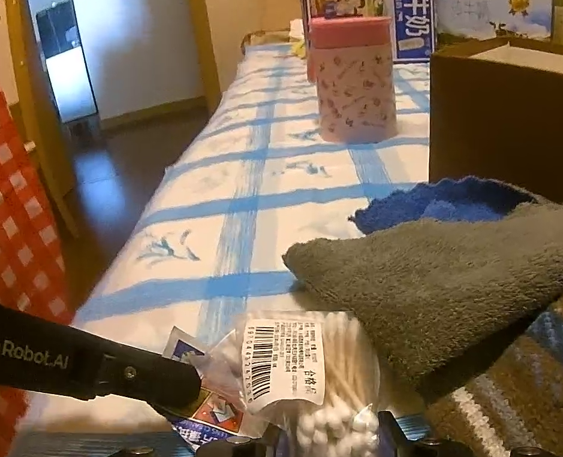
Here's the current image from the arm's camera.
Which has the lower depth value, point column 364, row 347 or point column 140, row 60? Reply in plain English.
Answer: point column 364, row 347
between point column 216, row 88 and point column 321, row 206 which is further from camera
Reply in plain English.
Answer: That's point column 216, row 88.
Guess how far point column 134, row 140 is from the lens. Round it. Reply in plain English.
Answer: I'd say 269 cm.
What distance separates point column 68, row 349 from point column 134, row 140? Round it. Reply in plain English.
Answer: ~280 cm
